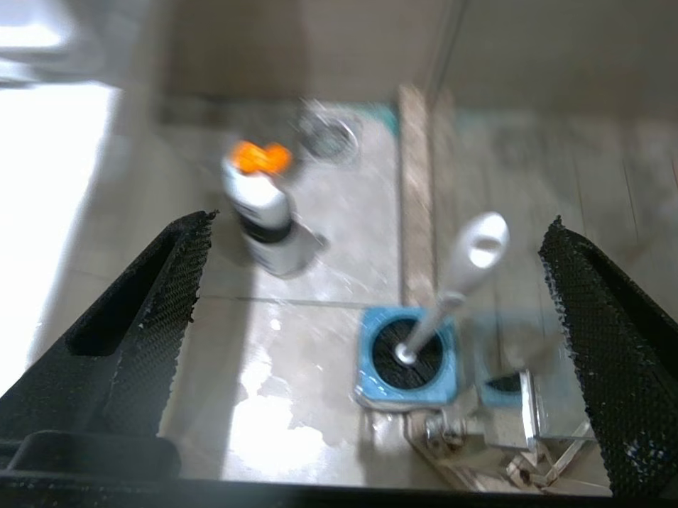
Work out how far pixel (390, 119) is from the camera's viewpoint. around 80 centimeters
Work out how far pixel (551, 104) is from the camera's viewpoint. around 74 centimeters
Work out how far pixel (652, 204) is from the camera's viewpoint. around 73 centimeters
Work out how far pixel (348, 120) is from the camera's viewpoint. around 80 centimeters
